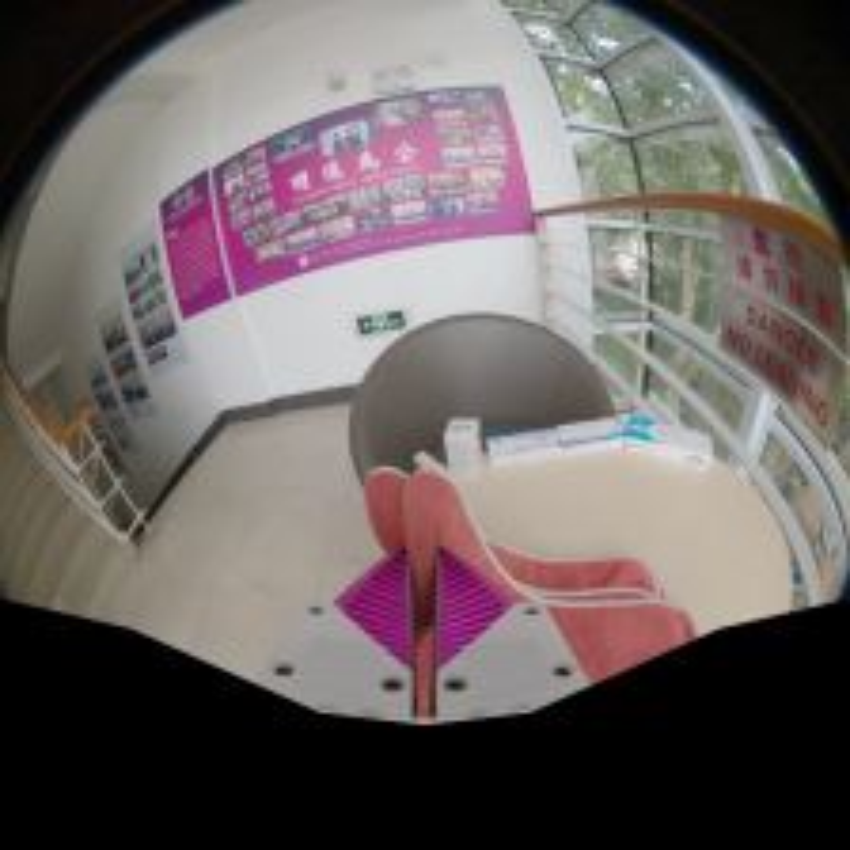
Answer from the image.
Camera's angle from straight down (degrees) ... 59
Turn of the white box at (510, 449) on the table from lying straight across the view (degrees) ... 3
